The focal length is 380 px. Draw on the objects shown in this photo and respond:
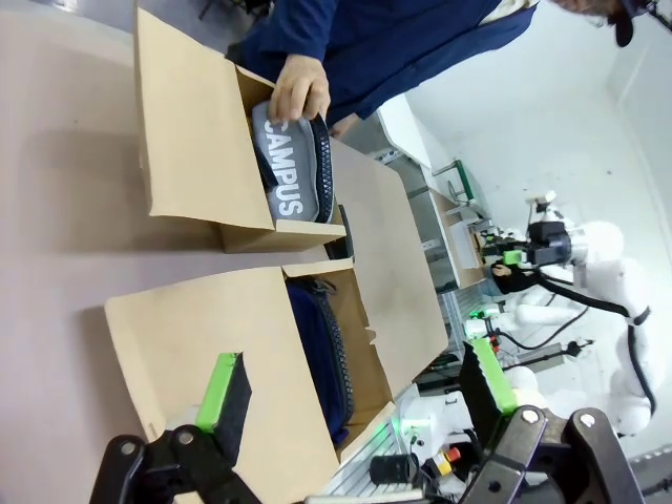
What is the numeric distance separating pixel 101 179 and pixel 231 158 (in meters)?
0.14

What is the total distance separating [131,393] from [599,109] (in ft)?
12.40

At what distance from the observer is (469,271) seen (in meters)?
2.59

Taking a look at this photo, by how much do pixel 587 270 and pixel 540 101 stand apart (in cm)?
283.5

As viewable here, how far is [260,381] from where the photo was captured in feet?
1.14

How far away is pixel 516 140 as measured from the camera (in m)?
3.04

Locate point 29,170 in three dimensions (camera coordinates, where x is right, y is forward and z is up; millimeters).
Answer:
(-285, 266, 81)

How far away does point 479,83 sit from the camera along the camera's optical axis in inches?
101.53

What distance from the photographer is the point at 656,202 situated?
241.4cm

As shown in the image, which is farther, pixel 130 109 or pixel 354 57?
pixel 354 57

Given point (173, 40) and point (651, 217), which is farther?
point (651, 217)

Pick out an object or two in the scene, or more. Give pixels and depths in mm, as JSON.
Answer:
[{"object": "navy pouch", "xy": [320, 358], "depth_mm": 453}]

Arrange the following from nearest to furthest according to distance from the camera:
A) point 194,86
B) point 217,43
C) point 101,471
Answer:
point 101,471 → point 194,86 → point 217,43

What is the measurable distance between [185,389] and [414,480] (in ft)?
2.52

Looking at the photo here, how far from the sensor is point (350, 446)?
459mm

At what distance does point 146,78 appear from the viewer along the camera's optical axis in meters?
0.27

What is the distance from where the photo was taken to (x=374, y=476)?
0.83 meters

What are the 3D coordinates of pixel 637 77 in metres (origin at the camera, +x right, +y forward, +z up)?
(2.473, 2.141, 1.476)
